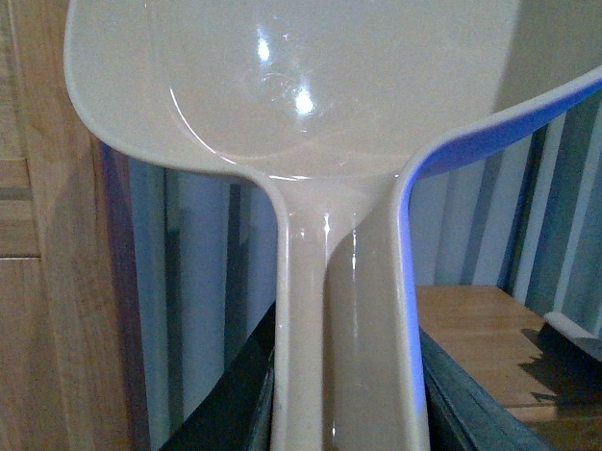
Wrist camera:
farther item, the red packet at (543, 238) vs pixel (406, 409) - red packet not found
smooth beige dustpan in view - Y
